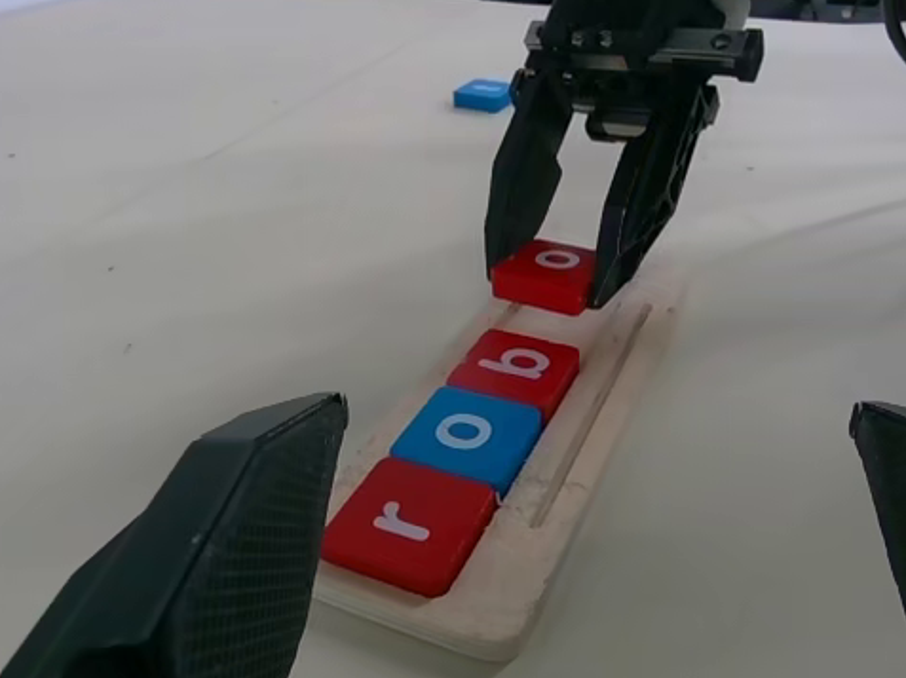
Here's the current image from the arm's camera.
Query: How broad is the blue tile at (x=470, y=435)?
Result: Roughly 3.2 cm.
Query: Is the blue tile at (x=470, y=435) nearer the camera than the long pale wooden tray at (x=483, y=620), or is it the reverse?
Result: The long pale wooden tray is closest.
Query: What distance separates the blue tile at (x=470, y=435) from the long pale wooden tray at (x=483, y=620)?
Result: 5.0 cm or so.
